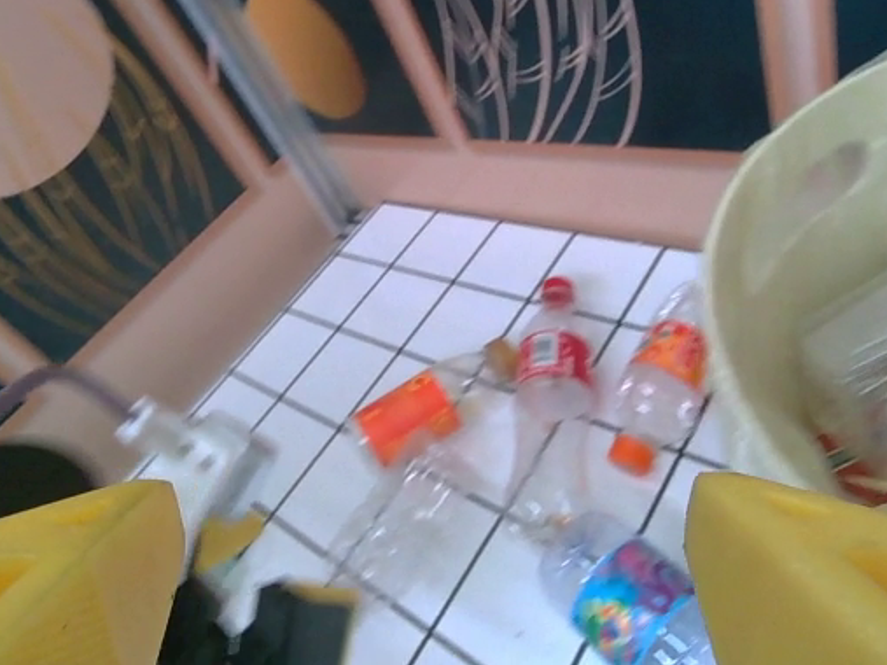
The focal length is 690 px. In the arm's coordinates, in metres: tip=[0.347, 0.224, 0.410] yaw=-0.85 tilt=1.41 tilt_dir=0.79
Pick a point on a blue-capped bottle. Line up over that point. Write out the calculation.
Blue-capped bottle: pixel (630, 601)
Going straight down, the gripper lands: below the image
Gap right in the image: about -0.011 m
Gap up in the image: about 0.139 m
Image right, in the arm's axes = (cos(yaw), sin(yaw)) = (cos(-0.85), sin(-0.85)) = (0.660, -0.751)
Image up, in the arm's axes = (-sin(yaw), cos(yaw)) = (0.751, 0.660)
Move = gap right * image right + gap up * image up = -0.011 * (0.660, -0.751) + 0.139 * (0.751, 0.660) = (0.097, 0.100) m
Target = tip + move = (0.347, 0.224) + (0.097, 0.100) = (0.444, 0.324) m
Distance to move = sqrt(0.097^2 + 0.100^2) = 0.139 m
Lined up before the move (within 0.02 m)? 0.139 >= 0.02, so no
